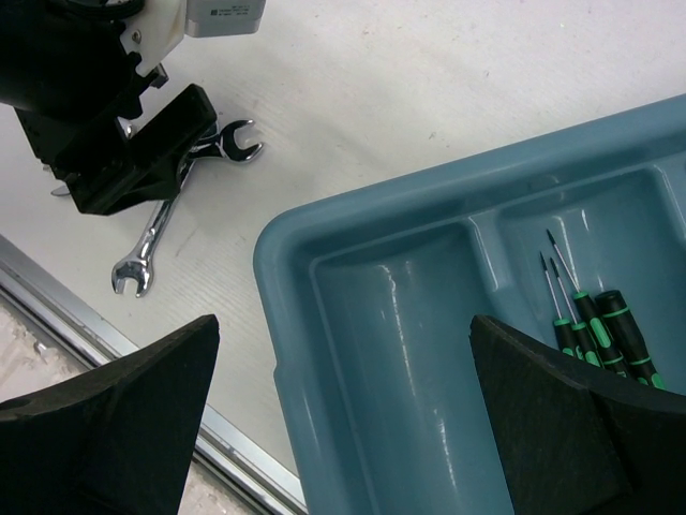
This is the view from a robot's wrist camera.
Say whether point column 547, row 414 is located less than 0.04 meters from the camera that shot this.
no
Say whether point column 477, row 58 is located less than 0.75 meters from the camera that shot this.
yes
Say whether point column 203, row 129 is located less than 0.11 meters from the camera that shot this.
no
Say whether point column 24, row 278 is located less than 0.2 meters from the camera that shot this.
no
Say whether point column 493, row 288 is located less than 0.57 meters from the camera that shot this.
yes
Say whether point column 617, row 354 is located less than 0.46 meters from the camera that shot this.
yes
